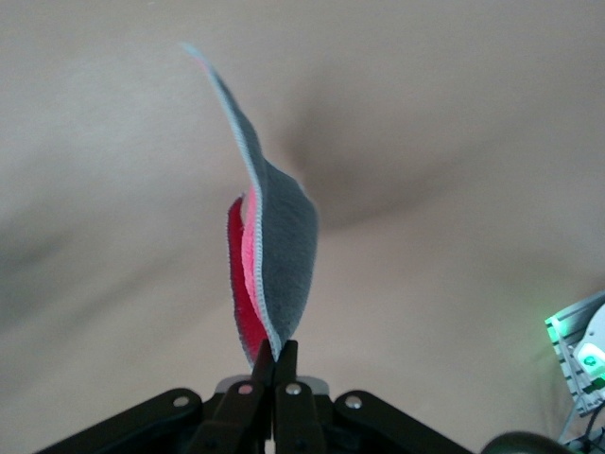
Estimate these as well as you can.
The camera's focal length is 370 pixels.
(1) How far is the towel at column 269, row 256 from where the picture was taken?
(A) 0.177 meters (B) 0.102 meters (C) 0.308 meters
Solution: (A)
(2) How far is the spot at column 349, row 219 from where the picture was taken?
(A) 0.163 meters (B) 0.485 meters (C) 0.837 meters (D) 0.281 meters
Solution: (B)
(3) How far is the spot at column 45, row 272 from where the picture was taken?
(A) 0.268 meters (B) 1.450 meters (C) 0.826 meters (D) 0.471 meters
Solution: (D)
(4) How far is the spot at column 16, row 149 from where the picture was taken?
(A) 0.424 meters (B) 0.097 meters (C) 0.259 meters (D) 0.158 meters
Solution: (A)
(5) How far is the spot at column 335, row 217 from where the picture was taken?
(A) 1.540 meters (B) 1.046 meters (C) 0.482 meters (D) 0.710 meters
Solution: (C)
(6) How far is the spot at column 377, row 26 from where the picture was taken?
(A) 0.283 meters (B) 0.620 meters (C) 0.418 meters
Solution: (C)
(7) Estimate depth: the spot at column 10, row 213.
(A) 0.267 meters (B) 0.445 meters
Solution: (B)
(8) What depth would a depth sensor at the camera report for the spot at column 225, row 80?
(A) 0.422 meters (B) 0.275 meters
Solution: (A)
